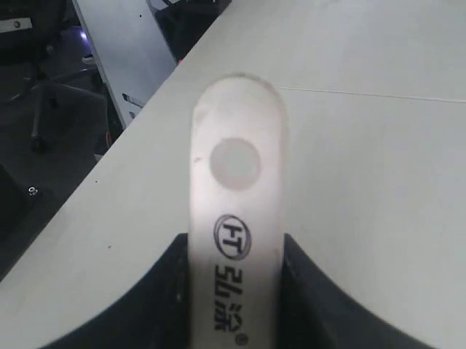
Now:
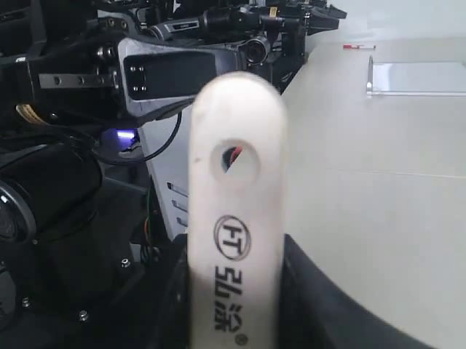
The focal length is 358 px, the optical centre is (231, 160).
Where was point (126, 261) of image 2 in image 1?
[33, 189]
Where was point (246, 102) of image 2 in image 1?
moved
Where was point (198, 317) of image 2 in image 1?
moved
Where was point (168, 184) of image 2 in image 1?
[124, 95]
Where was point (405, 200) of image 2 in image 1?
[321, 118]
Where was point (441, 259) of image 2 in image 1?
[333, 178]
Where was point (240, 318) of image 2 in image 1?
moved
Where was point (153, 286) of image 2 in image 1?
on the gripper
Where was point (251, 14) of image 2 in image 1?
out of view
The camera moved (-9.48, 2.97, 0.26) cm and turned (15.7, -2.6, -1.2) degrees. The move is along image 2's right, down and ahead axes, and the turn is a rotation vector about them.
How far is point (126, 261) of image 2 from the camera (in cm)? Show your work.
Match in image 1: (33, 189)
Lens distortion: small
Without the rotation = (33, 189) rotated by (-15.7, 2.6, 1.2) degrees = (41, 286)
Parallax in x = 41 - 126 = -85 px
Pixels from centre = 41 - 231 = -190 px
Depth = (focal length * move right - pixels from centre * move ahead) / parallax = (358 * (-9.48) - (-190) * 0.26) / (-85) = (-3393.84 - (-49.4)) / (-85) = -3344.44 / (-85) = 39.3 cm
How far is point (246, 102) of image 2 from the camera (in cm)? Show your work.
Match in image 1: it moved, so can't triangulate
Depth by eye: about 8.8 cm
